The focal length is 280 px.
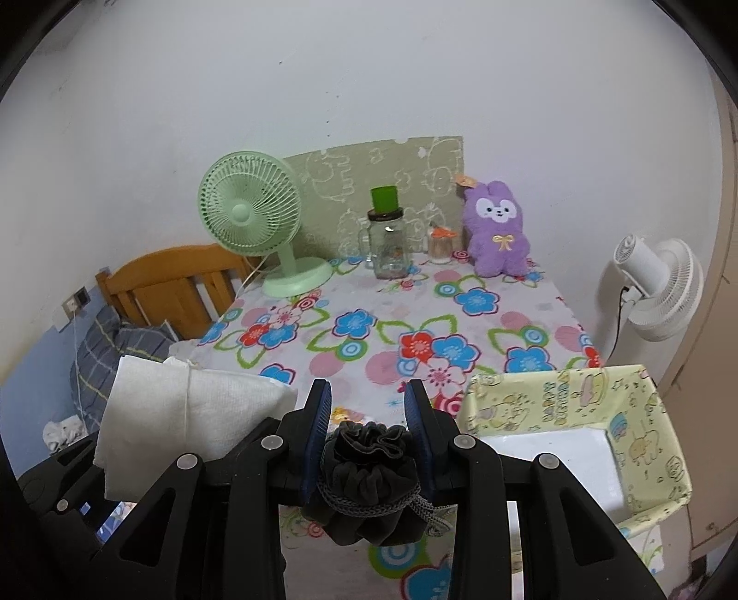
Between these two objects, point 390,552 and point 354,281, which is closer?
point 390,552

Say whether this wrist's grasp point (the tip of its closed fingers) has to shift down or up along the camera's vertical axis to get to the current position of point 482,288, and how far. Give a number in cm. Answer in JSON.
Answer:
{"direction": "up", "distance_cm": 9.1}

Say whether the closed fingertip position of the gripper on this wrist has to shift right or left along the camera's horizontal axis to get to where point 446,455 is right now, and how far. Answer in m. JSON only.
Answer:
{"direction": "right", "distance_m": 0.022}

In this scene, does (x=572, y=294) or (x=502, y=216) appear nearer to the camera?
(x=502, y=216)

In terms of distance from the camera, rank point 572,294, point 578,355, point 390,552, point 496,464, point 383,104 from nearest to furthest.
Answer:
point 496,464
point 390,552
point 578,355
point 383,104
point 572,294

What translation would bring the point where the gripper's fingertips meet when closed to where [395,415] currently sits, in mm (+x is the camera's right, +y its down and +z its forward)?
(32, 78, 188)

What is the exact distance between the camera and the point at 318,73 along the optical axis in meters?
0.462

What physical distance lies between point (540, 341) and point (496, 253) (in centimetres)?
21.6

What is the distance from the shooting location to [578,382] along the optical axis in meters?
0.198

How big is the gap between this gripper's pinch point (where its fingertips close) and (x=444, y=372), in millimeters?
253

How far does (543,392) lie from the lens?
0.208 metres

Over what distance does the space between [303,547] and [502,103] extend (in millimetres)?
815

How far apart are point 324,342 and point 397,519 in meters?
0.371

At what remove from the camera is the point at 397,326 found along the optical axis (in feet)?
1.496

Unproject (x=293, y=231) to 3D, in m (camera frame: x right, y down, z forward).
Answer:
(-0.138, -0.161, 0.509)

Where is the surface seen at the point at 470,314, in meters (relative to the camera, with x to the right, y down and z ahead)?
(0.172, -0.004, 0.449)

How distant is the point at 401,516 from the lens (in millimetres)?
94

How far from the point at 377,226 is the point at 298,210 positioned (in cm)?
15.3

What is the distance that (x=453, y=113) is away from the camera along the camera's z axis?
48.5 cm

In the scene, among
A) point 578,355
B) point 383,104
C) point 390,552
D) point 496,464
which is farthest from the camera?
point 383,104

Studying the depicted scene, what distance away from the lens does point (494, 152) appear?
0.519 meters

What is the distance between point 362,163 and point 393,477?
2.123 ft

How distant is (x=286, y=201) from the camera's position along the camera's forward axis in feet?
1.509

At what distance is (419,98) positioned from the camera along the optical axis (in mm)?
477

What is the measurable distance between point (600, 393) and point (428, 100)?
2.028 feet

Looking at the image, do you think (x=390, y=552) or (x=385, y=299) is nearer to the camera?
(x=390, y=552)

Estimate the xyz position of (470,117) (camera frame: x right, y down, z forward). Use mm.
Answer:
(228, -439, 483)
